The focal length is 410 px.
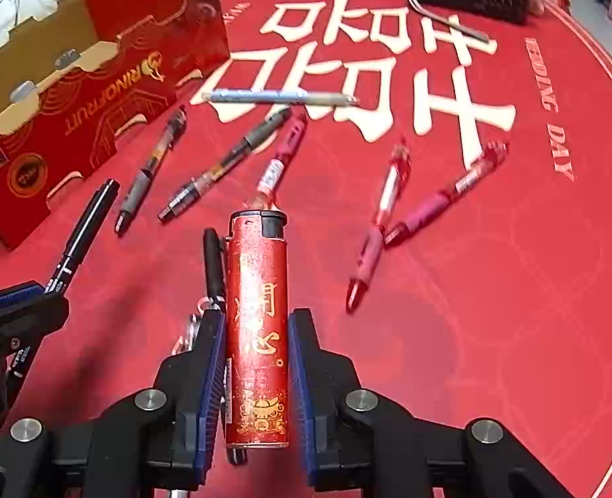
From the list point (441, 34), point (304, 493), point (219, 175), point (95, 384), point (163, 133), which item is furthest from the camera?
point (441, 34)

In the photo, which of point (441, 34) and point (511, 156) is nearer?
point (511, 156)

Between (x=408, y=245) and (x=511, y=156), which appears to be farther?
(x=511, y=156)

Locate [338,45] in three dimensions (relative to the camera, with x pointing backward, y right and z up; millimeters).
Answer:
(-394, 39, 213)

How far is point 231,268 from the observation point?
0.129 metres

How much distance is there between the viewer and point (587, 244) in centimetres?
23.1

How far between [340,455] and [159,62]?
335 mm

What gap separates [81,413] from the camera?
0.611 ft

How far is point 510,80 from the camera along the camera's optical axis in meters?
0.345

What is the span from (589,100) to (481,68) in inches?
4.85

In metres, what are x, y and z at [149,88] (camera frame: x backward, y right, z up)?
(-0.312, -0.132, 0.137)

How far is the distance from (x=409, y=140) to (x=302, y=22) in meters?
0.247

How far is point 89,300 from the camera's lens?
0.229 meters

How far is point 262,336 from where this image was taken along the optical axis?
0.118m

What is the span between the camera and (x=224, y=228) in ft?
0.843

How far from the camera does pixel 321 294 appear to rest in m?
0.226

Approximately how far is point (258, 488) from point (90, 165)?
26.7cm

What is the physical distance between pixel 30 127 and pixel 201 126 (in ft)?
0.465

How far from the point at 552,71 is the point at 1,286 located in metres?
0.552

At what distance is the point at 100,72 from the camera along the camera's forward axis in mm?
259

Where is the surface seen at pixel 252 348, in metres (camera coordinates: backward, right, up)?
(-0.116, -0.015, -0.029)

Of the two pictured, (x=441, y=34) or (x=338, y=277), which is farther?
(x=441, y=34)

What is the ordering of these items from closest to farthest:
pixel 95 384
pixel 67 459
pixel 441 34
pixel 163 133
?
pixel 67 459, pixel 95 384, pixel 163 133, pixel 441 34
